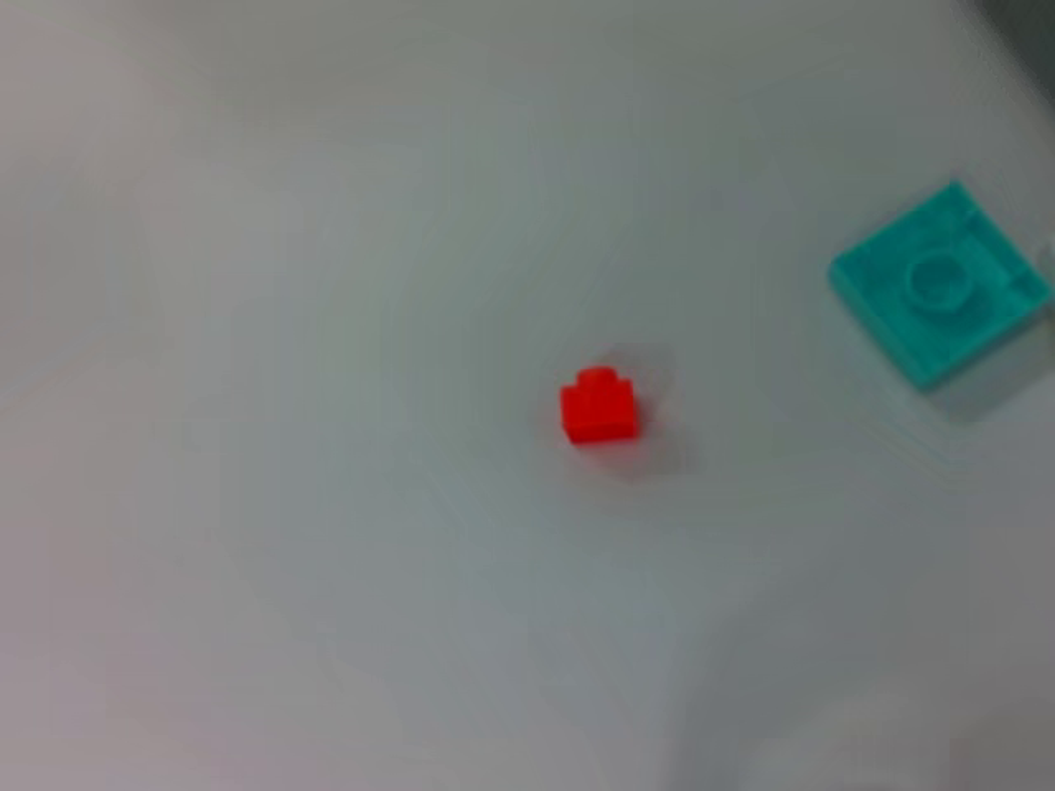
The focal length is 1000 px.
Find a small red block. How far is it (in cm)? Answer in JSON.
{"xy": [597, 407], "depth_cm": 21.5}
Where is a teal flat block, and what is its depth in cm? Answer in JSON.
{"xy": [940, 285], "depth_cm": 21.5}
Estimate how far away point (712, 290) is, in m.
0.23
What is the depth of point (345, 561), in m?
0.22
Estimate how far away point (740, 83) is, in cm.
24.2
